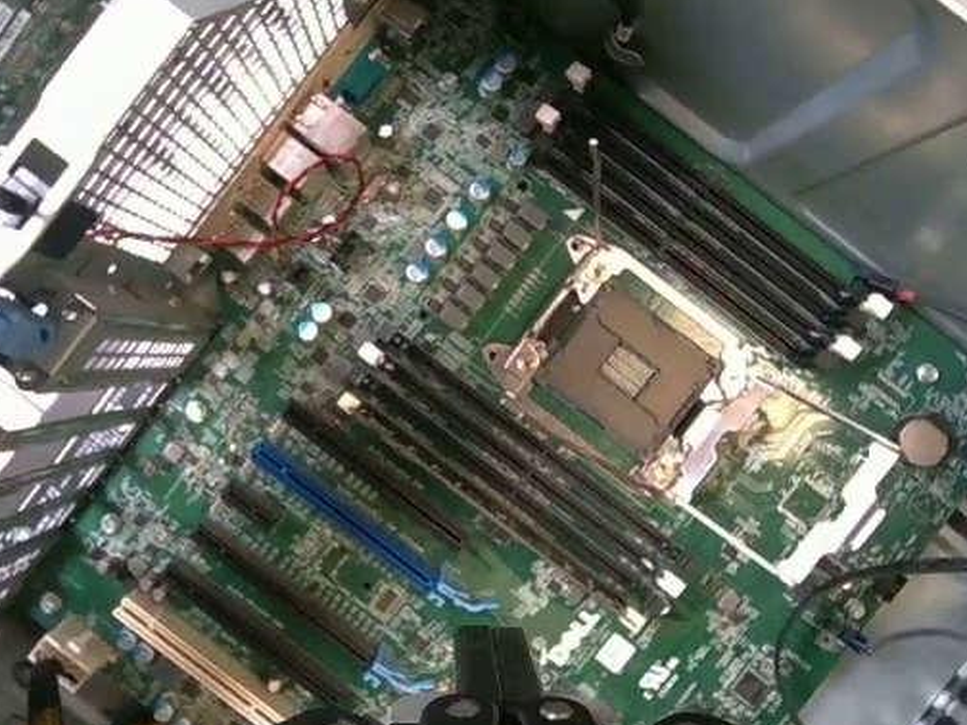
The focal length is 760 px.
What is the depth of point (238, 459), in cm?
31.0
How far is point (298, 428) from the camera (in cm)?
30.0
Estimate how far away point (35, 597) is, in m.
0.312
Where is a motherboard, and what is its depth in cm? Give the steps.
Pixel: (555, 386)
Edges: (219, 282), (783, 701)
Apparent span = sqrt((783 - 219)^2 + (701 - 282)^2) = 703 px
True span: about 28.8 cm
Distance = focal length * true span / apparent span = 760 * 28.8 / 703 = 31.1 cm
